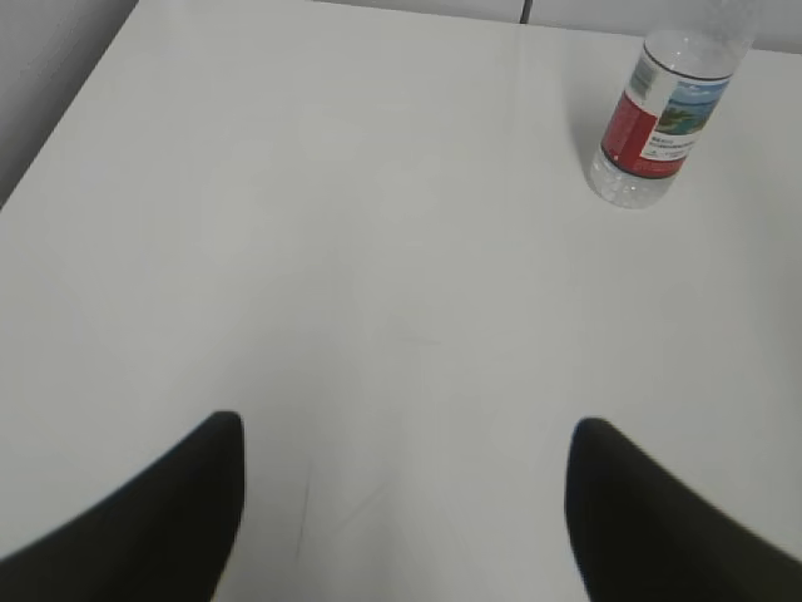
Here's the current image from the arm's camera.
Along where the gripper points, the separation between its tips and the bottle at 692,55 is 32.4 cm.
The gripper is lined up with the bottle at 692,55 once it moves 18.1 cm right and 6.7 cm up.
